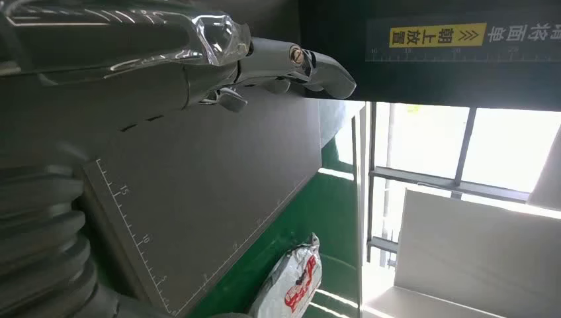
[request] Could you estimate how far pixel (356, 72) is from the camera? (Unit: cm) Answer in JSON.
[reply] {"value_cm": 40.5}
